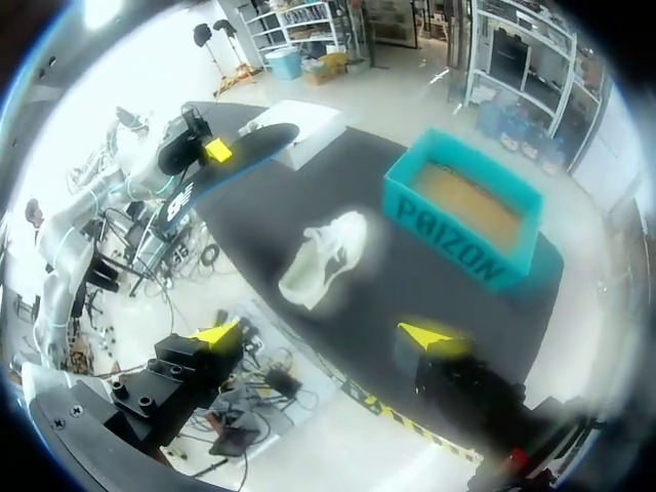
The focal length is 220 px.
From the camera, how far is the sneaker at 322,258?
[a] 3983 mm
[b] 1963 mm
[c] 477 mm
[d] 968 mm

c

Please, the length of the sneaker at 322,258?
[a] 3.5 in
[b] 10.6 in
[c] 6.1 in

b

